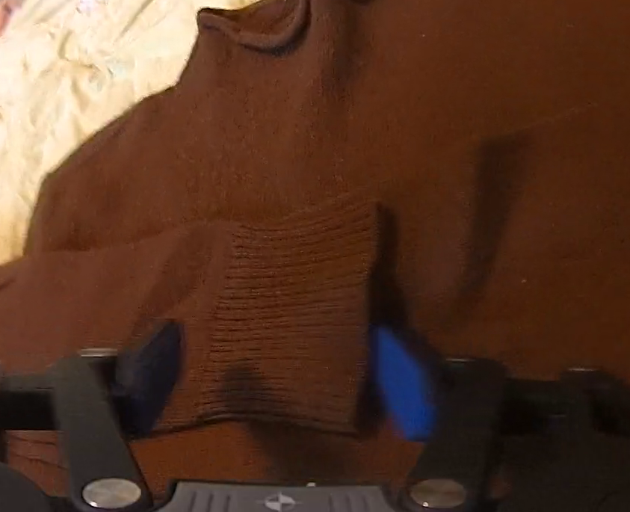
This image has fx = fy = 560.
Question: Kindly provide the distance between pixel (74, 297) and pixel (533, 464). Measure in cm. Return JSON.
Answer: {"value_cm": 23.3}

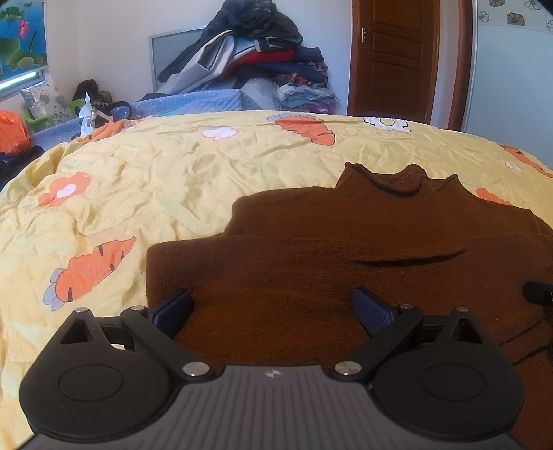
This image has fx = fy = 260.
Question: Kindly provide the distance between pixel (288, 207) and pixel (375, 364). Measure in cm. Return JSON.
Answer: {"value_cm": 16.3}

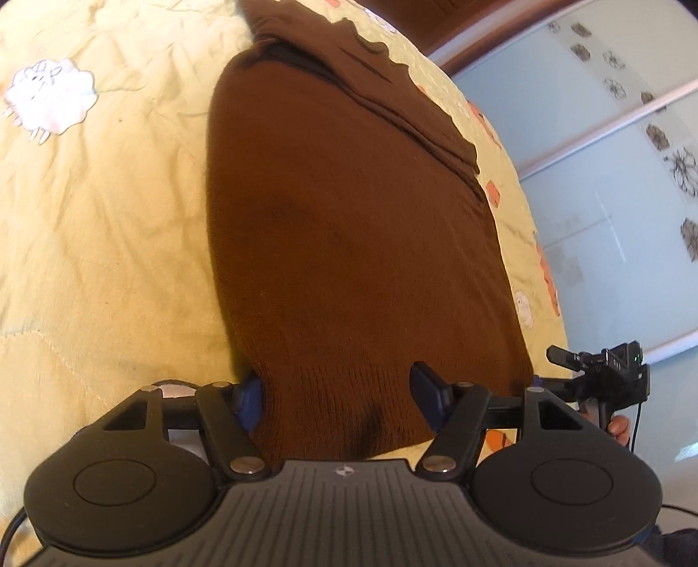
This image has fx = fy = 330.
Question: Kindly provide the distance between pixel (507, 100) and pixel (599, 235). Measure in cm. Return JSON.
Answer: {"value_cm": 78.5}

